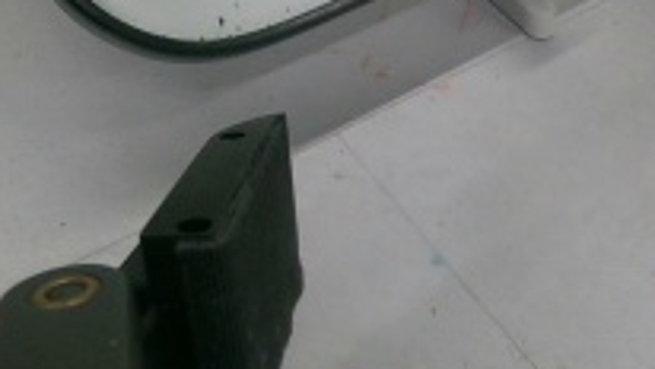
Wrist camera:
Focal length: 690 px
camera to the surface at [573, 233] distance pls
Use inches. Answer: It's roughly 6.2 in from the lens.
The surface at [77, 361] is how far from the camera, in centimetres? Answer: Its depth is about 7.0 cm.
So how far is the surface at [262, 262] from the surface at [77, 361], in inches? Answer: About 1.1 in.
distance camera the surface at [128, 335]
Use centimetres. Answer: Maybe 7.3 cm.
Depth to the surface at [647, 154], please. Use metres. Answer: Approximately 0.172 m.
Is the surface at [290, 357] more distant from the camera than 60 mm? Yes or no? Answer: Yes
